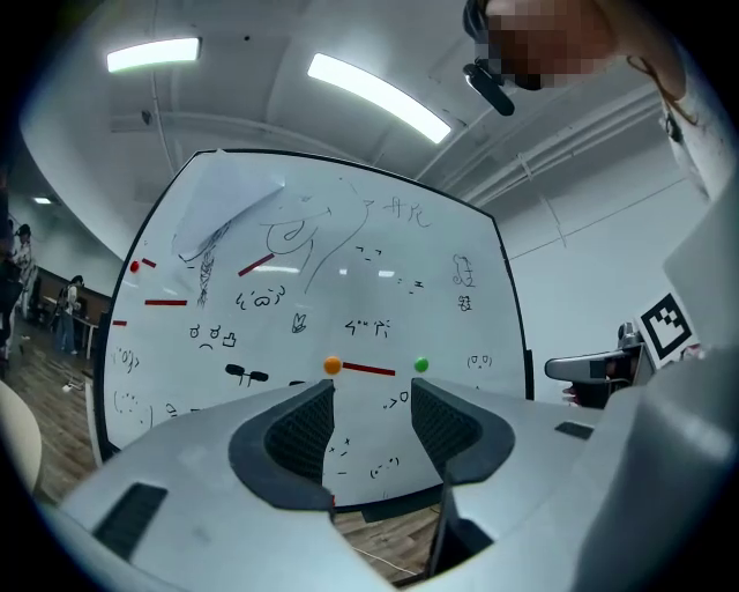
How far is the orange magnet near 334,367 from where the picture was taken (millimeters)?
approximately 296 millimeters
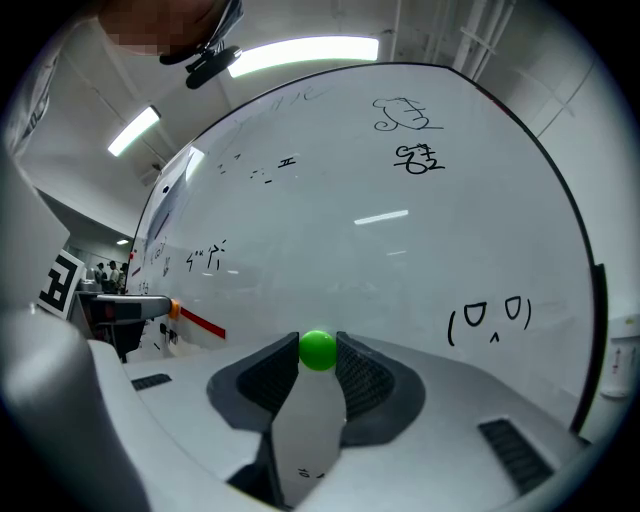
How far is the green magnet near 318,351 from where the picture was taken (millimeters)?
approximately 104 millimeters
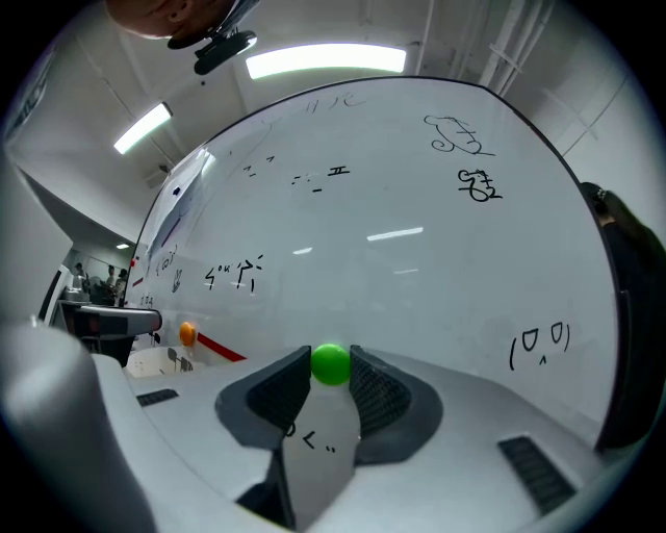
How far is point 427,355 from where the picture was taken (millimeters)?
approximately 89 millimeters
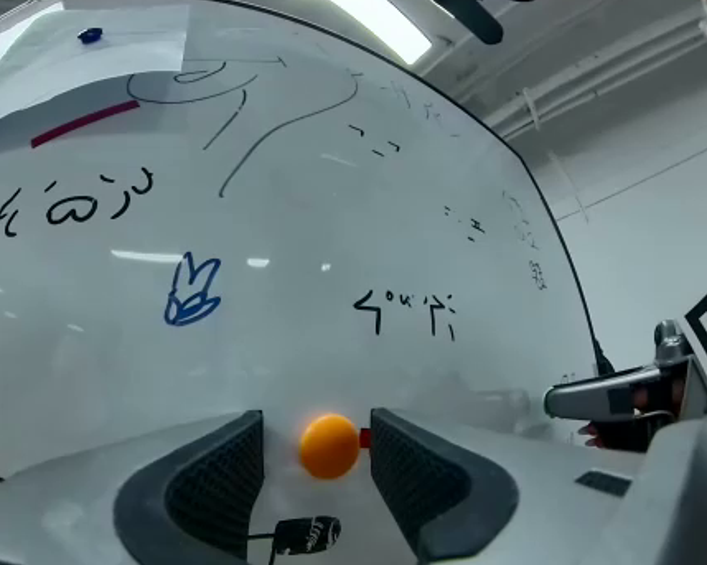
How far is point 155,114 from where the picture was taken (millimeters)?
approximately 121 millimeters
